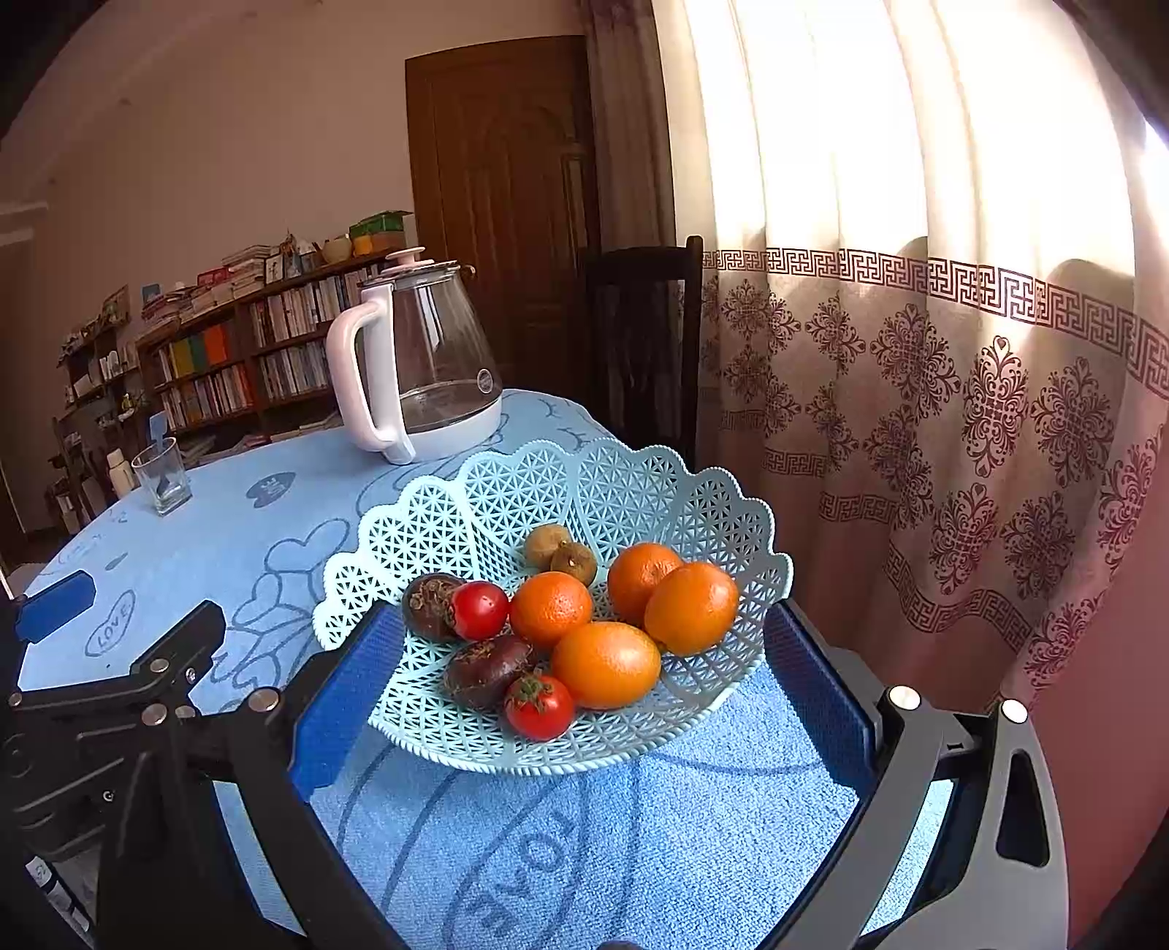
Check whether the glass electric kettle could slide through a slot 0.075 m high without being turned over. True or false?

False

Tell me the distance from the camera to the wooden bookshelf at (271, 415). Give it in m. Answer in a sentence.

The depth of the wooden bookshelf at (271, 415) is 1.776 m.

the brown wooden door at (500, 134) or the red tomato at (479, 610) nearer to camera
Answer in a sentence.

Between the red tomato at (479, 610) and the brown wooden door at (500, 134), the nearer to the camera turns out to be the red tomato.

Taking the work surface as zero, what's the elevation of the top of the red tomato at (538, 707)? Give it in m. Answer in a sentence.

Measured up from the work surface, the highest point of the red tomato at (538, 707) is at 0.033 m.

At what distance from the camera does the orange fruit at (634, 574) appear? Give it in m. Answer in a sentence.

The orange fruit at (634, 574) lies at roughly 0.205 m from the camera.

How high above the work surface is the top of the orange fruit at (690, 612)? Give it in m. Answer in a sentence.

Measured up from the work surface, the highest point of the orange fruit at (690, 612) is at 0.047 m.

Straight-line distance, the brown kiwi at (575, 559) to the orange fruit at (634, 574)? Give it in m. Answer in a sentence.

A straight line from the brown kiwi at (575, 559) to the orange fruit at (634, 574) would be 0.038 m long.

